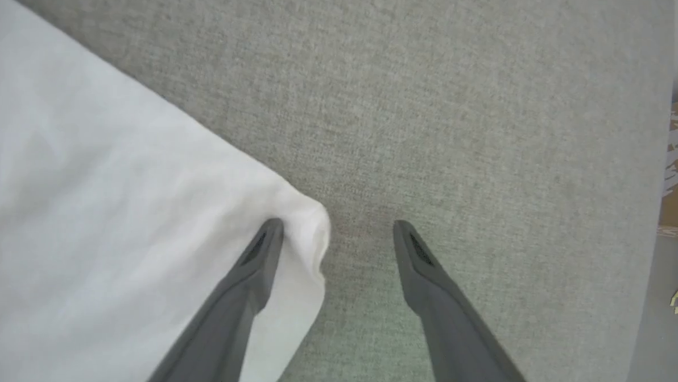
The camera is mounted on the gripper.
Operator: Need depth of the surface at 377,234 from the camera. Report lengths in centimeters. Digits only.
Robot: 10.4
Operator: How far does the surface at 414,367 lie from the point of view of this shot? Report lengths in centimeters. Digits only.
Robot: 11.3
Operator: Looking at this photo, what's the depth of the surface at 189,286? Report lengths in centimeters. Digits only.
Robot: 8.6
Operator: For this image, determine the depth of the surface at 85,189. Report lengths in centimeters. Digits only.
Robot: 7.6
